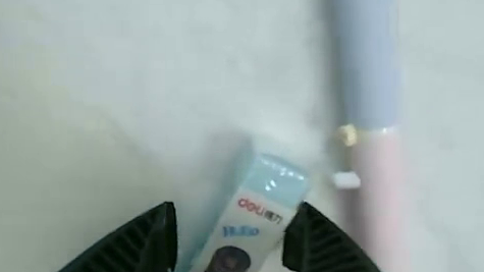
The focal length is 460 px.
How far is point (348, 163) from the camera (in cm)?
13.0
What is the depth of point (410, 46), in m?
0.119
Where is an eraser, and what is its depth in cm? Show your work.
Location: (255, 219)
Edge pixels: (206, 243), (258, 270)
Size in pixels = √((258 - 206)² + (270 - 243)²) = 59 px
True size ≈ 1.6 cm
Distance = focal length · true size / size in pixels = 460 · 1.6 / 59 = 12.5 cm
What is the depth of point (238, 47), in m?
0.121
